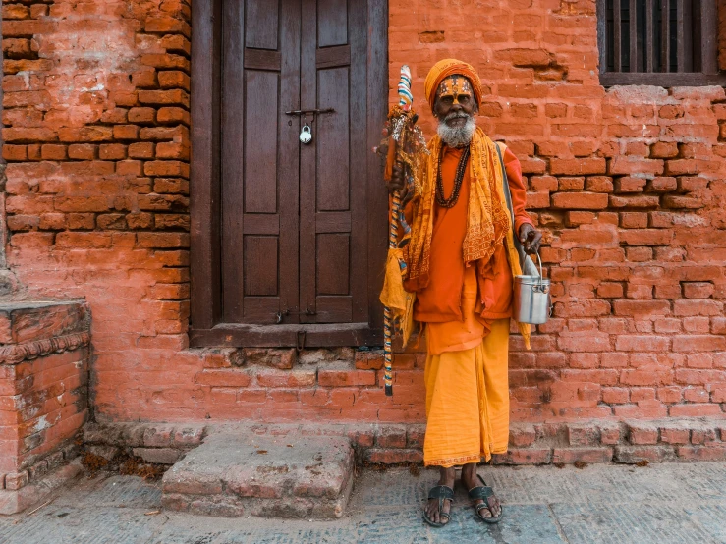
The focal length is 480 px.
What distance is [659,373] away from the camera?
3.02 m

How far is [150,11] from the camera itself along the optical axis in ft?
10.1

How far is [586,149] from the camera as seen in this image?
3025 mm

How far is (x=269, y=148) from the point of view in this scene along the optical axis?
3287 millimetres

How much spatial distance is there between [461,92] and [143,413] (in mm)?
2734

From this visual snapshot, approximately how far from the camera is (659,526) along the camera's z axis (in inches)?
89.9

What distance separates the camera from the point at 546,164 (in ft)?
9.94

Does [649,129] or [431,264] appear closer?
[431,264]

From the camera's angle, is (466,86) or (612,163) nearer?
(466,86)

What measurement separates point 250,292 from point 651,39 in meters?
3.22

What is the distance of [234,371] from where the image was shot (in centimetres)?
309

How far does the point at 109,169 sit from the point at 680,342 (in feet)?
12.5

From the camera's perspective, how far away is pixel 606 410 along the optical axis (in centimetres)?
302

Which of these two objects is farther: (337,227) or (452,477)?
(337,227)

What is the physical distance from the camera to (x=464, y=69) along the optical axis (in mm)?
2480

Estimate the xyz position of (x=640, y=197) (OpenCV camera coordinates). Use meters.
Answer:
(1.76, -0.47, 3.04)

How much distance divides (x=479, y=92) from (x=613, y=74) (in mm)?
1262

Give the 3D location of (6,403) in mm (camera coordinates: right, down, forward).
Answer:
(-1878, 691, 2518)

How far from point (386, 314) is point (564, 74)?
1945 millimetres

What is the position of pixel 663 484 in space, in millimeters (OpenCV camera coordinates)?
(1684, 1191, 2678)

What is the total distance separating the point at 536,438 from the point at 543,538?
0.83 meters
